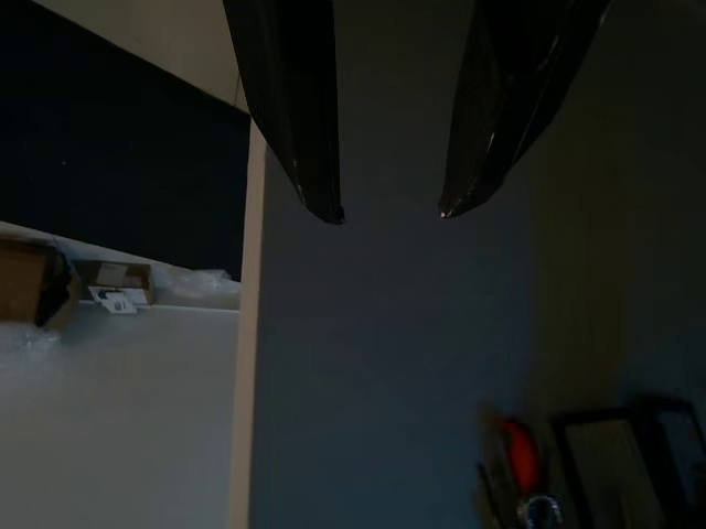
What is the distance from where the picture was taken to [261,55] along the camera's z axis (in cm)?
6.6

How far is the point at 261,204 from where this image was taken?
237 millimetres

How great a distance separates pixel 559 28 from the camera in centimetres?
6.2

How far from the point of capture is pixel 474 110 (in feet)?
0.27

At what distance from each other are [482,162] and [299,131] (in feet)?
0.12

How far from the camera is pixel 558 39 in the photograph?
0.206ft

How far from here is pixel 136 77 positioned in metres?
0.92

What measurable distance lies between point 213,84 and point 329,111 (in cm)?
98.9

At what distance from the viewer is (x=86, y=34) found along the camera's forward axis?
87.5cm

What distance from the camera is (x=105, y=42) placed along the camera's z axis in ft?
2.90

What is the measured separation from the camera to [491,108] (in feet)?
0.24

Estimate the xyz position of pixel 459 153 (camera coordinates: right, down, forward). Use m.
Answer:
(0.023, -0.025, 0.094)

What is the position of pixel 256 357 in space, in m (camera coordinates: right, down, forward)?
(-0.044, 0.039, 0.200)

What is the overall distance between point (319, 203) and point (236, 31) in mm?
37

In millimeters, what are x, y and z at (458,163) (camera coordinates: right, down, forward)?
(23, -24, 96)
